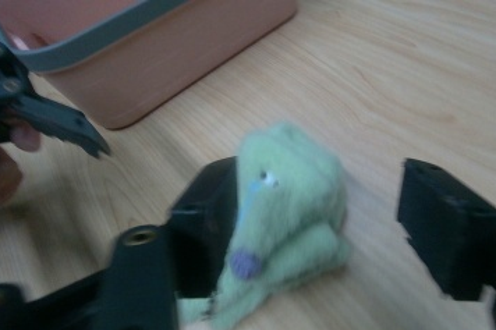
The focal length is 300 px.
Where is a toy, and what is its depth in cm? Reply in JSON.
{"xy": [289, 247], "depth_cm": 17.2}
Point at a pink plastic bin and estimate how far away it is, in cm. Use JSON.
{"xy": [120, 52], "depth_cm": 22.9}
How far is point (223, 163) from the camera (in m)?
0.097
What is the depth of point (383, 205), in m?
0.198
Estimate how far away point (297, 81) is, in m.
0.278
